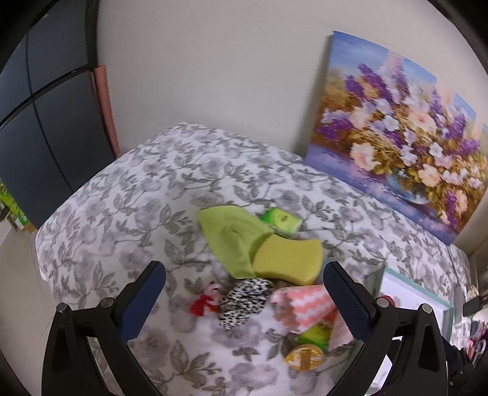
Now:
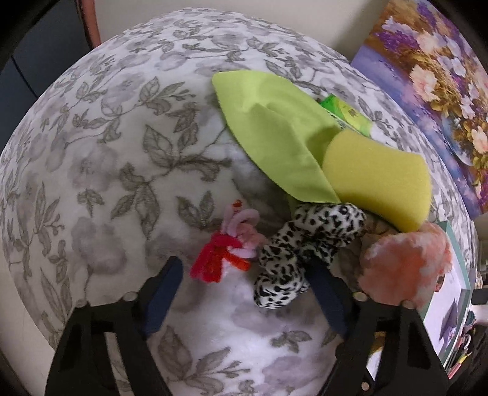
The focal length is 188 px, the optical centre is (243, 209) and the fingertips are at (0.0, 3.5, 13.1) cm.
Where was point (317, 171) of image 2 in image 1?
[247, 263]
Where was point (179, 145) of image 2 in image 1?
[184, 253]
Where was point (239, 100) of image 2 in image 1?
[215, 226]
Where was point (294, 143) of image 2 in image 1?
[238, 251]
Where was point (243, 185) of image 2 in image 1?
[217, 273]
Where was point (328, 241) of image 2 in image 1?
[253, 296]
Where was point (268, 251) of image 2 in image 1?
[222, 301]
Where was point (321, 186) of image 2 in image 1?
[247, 271]
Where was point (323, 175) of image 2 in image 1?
[250, 265]
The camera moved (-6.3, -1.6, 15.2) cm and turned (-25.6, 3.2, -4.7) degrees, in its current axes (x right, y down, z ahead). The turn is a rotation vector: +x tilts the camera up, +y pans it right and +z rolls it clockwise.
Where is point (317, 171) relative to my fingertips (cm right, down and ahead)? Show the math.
In image 1: (247, 263)
Lens distortion: small
Corrected for the turn = (247, 263) rotated by (25.6, -3.2, 4.7) degrees = (235, 177)
Shift in x = 235 - 317 = -82 px
Pixels from centre = 235 - 243 = -8 px
Depth = (focal length · move right - pixels from centre · move ahead) / shift = (188 · (-6.3) - (-8) · 15.2) / (-82) = (-1184.4 - (-121.6)) / (-82) = -1062.8 / (-82) = 13.0 cm
Right of the camera ≈ 5.5 cm
Down from the camera ≈ -2.8 cm
From the fingertips = (right, down, depth) - fingertips = (5.5, -2.8, 13.0) - (0.0, 3.5, 13.1) = (5.5, -6.3, -0.1) cm
Would closing now pinch that exact spot? no
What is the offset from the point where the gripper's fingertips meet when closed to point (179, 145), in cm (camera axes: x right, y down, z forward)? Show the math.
In image 1: (184, 253)
Lens distortion: too large to triangulate
Depth by eye ≈ 15.4 cm
Right of the camera ≈ -5.7 cm
Down from the camera ≈ -5.7 cm
From the fingertips = (right, down, depth) - fingertips = (-5.7, -5.7, 15.4) - (0.0, 3.5, 13.1) = (-5.7, -9.2, 2.3) cm
Would closing now pinch that exact spot? no
